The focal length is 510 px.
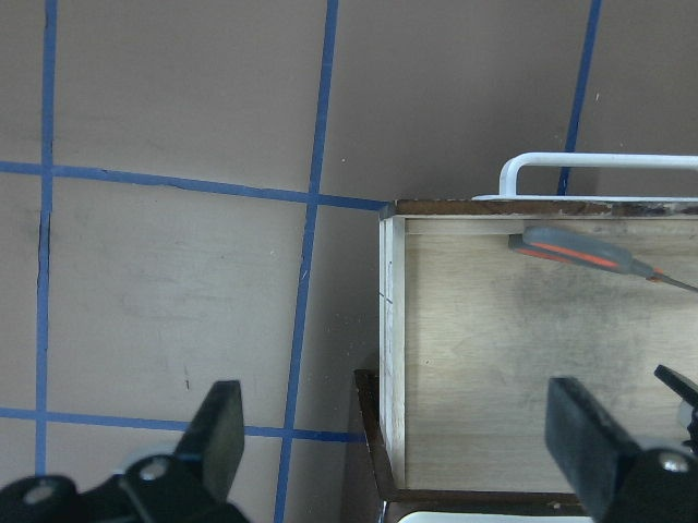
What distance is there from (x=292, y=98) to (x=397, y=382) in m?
0.27

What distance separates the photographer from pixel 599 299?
39.5cm

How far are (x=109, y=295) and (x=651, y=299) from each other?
0.47 metres

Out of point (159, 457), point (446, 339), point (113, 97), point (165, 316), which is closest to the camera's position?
point (159, 457)

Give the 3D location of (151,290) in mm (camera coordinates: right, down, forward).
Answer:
(-195, 28, 480)

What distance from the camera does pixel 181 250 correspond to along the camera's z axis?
477mm

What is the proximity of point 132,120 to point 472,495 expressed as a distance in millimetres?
409

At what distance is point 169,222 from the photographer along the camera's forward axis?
47.2cm

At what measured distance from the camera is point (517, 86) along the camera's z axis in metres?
0.48

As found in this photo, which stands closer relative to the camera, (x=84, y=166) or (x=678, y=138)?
(x=84, y=166)

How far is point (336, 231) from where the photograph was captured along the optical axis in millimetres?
485

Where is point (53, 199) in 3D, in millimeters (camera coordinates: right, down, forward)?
(-275, -55, 461)

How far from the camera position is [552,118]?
0.48m

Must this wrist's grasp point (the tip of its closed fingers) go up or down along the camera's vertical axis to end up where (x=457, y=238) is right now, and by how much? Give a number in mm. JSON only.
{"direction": "up", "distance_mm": 55}

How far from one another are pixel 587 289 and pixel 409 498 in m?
0.21

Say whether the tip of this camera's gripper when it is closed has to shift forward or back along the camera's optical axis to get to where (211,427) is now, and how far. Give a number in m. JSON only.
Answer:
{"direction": "back", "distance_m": 0.042}

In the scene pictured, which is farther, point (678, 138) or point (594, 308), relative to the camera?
point (678, 138)

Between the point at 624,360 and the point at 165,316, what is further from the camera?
the point at 165,316

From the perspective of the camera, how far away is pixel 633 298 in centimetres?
39.8

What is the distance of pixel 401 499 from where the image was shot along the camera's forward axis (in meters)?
0.30

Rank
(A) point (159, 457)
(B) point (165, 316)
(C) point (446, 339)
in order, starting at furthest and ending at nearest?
1. (B) point (165, 316)
2. (C) point (446, 339)
3. (A) point (159, 457)

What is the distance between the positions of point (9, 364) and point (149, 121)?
0.27 meters

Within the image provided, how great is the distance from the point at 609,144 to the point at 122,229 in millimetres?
468

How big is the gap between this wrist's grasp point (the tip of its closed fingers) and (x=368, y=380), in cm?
32.7

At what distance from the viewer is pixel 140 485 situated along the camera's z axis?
9.3 cm

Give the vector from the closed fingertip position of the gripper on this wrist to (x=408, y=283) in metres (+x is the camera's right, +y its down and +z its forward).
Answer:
(0.027, -0.021, 0.222)

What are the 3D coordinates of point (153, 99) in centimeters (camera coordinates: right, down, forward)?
(-18.2, -14.4, 45.4)
